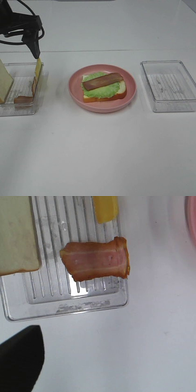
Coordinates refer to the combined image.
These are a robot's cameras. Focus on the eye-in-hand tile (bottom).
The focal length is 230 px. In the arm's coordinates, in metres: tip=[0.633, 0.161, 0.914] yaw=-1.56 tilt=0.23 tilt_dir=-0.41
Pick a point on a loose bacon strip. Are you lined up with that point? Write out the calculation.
Loose bacon strip: pixel (95, 261)
Where the gripper would land: (114, 281)
Gap right in the image ≈ -0.024 m
Gap up in the image ≈ 0.027 m
Image right, in the arm's axes = (cos(yaw), sin(yaw)) = (cos(-1.56), sin(-1.56)) = (0.011, -1.000)
Image up, in the arm's axes = (-sin(yaw), cos(yaw)) = (1.000, 0.011)
Move = gap right × image right + gap up × image up = -0.024 × (0.011, -1.000) + 0.027 × (1.000, 0.011) = (0.027, 0.024) m
New position = tip + move = (0.633, 0.161) + (0.027, 0.024) = (0.660, 0.185) m
Distance to move = √(0.027² + 0.024²) = 0.036 m
Lined up (within 0.02 m)? 0.036 ≥ 0.02, so no
